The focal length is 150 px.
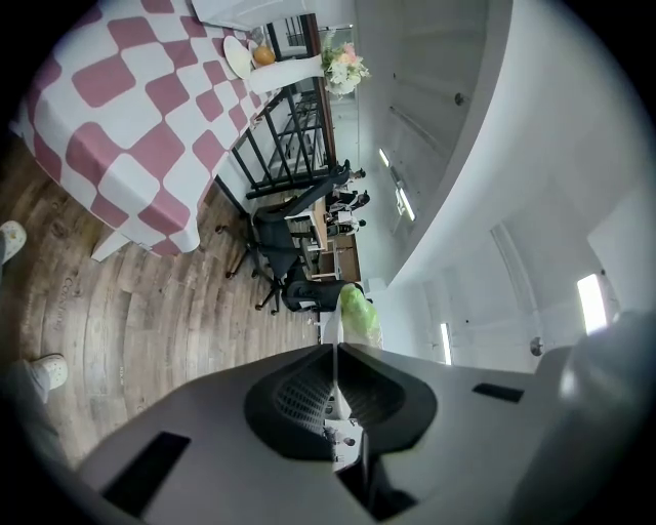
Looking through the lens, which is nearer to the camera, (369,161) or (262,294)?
(262,294)

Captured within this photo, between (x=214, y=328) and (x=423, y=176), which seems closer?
(x=214, y=328)

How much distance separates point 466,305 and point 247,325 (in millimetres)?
3562

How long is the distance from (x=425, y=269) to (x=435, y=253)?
71.5 cm

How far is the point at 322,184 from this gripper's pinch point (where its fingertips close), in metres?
1.059

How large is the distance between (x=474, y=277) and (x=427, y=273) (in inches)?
44.05

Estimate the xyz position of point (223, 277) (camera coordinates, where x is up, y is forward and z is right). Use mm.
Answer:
(-93, 1070, -824)

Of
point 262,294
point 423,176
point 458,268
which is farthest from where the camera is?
point 423,176

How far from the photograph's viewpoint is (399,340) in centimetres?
343.0

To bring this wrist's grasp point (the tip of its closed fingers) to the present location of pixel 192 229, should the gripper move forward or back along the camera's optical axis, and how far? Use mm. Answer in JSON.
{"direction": "forward", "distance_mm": 83}

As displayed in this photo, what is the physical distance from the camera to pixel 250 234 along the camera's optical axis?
49.81 inches

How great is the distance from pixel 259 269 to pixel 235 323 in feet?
1.798

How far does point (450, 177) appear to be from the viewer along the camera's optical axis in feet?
3.885

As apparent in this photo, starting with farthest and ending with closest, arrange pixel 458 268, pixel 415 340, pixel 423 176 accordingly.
1. pixel 415 340
2. pixel 423 176
3. pixel 458 268

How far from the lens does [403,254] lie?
284.7 cm

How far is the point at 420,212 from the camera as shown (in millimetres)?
3555

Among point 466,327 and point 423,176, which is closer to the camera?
point 466,327

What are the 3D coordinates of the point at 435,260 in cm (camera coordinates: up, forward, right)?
(8.9, 269.6, 207.1)

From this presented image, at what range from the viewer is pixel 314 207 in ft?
4.766

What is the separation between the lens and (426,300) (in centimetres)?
384.0

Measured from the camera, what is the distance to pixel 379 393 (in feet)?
0.211

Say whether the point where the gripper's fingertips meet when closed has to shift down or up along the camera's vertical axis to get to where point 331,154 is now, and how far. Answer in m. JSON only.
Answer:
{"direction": "up", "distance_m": 0.893}

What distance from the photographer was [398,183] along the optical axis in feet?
12.833

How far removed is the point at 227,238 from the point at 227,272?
279 millimetres

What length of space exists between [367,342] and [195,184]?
12.72 inches

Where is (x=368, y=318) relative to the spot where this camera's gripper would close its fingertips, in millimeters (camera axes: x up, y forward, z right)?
(13, 1, 21)

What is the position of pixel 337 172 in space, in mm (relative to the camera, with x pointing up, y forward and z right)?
(673, 1022, 59)
